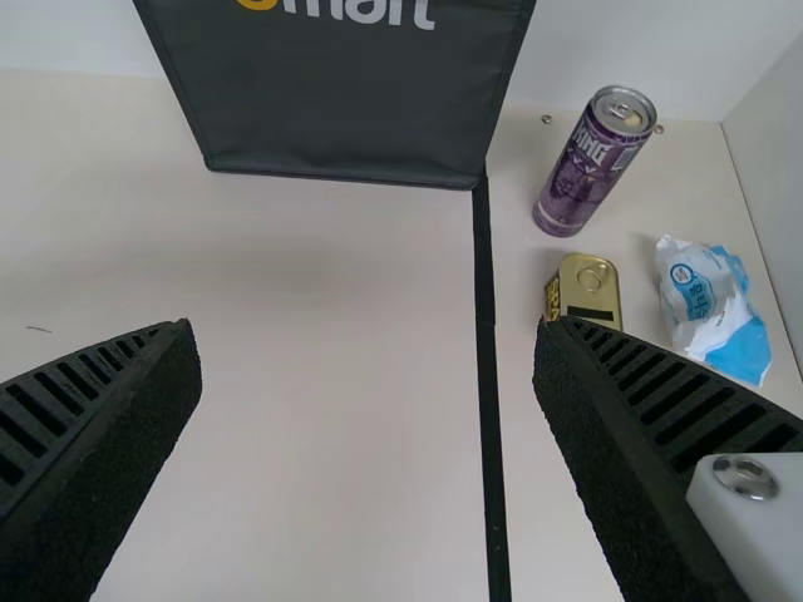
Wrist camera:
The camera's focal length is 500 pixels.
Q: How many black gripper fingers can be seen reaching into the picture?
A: Two
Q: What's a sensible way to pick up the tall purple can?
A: Grip it gently around the middle of its sides and keep it upright so it doesn't get dented or spill.
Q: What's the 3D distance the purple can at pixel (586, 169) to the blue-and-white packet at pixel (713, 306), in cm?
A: 16.7
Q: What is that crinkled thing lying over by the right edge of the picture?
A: A blue-and-white packet
